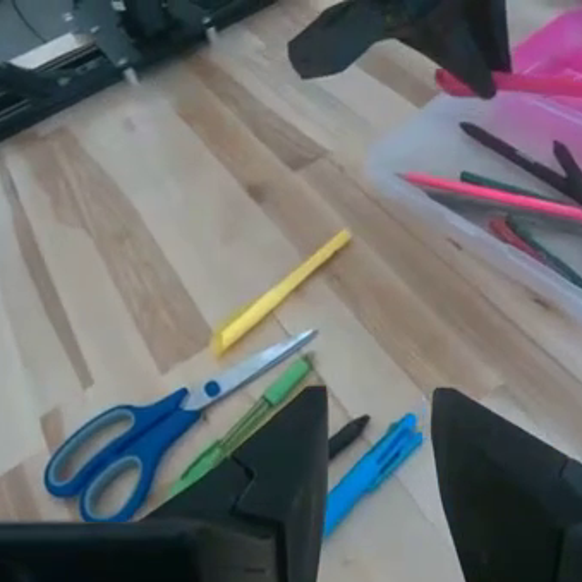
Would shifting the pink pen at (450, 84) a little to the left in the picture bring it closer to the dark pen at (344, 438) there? Yes
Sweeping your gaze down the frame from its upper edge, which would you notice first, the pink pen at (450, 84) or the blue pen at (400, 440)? The pink pen
